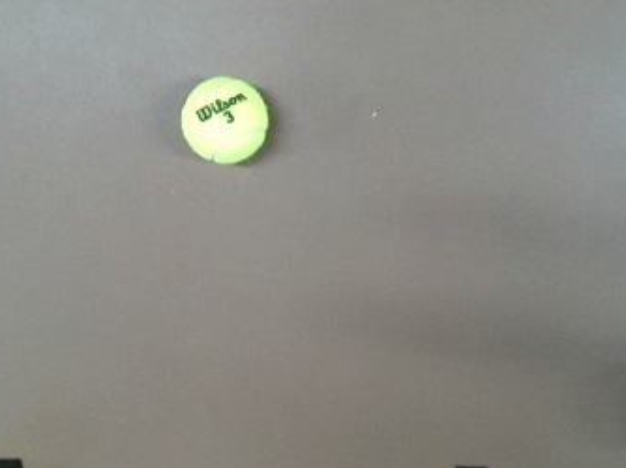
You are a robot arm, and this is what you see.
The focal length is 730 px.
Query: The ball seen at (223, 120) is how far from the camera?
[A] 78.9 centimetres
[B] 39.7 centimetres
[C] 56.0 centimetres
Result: C
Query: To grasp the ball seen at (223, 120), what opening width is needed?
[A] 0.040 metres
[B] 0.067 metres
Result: B
